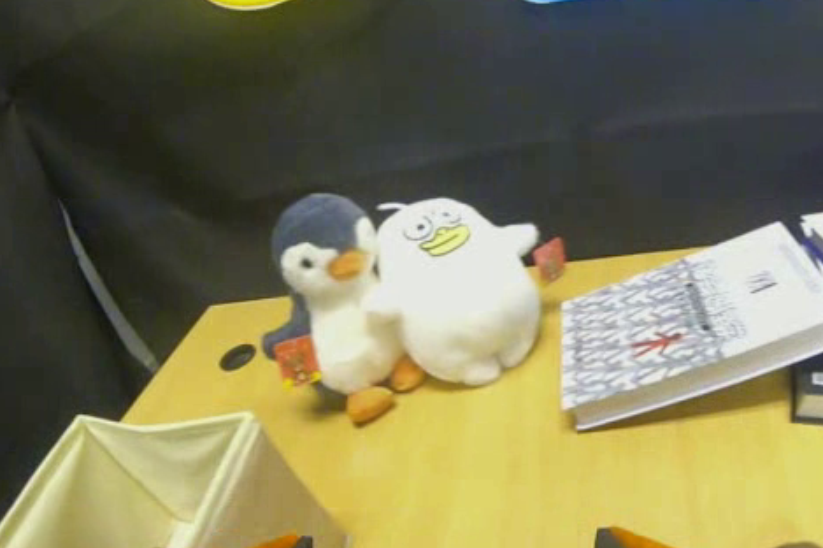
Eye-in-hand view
Would the white plush toy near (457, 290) have to shift left in the image to move horizontally toward the plush penguin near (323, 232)?
yes
Would shifting the white plush toy a little to the right in the picture bring it closer to the plush penguin there?
no
